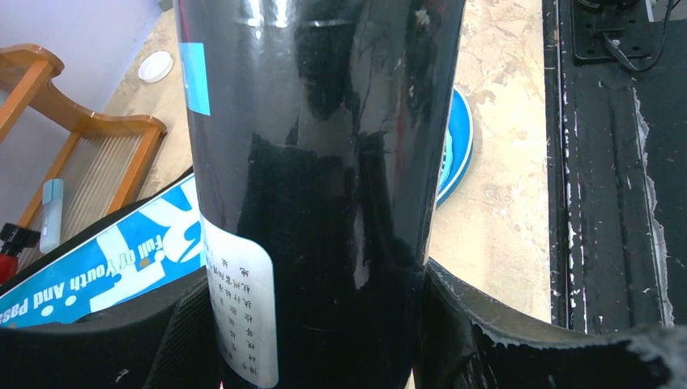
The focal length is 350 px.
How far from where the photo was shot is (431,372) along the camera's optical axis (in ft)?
0.329

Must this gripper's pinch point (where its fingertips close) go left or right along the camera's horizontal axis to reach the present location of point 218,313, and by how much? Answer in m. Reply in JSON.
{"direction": "left", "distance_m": 0.027}

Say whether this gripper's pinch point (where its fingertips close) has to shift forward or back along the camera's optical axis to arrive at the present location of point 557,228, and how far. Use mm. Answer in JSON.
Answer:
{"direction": "forward", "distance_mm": 170}

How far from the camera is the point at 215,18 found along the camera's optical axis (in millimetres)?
62

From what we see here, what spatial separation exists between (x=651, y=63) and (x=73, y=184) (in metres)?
0.764

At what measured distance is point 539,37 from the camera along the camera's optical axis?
1.376ft

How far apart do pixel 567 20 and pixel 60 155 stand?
2.483ft

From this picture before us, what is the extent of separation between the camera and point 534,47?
41.5cm

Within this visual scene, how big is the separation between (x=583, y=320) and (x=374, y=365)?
0.269m

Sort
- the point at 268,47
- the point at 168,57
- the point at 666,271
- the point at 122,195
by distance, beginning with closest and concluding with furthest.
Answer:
the point at 268,47 < the point at 666,271 < the point at 122,195 < the point at 168,57

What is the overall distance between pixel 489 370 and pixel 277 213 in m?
0.056

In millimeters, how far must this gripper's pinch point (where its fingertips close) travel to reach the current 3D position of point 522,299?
230

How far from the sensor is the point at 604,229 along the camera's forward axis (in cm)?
30.3

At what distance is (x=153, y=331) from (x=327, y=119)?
0.198 ft

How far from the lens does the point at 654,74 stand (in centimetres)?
34.8

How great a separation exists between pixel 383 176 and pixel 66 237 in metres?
0.562

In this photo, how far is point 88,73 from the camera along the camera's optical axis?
603 millimetres

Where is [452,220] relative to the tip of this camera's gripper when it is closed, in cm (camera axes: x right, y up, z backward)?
(11.2, 0.3, -20.2)

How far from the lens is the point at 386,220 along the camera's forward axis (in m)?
0.078

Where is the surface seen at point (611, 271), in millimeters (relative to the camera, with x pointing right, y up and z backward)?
(220, -62, -288)

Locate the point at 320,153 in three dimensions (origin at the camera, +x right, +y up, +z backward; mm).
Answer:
(-5, 9, -68)

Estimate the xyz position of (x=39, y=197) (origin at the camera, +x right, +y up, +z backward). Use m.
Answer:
(-0.472, 0.001, -0.525)

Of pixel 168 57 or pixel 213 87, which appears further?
pixel 168 57

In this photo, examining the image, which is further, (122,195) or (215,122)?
(122,195)

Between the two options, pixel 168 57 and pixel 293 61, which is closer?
pixel 293 61

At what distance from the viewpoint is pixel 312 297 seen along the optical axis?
80mm

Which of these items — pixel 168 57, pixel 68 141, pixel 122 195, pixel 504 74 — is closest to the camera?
pixel 504 74
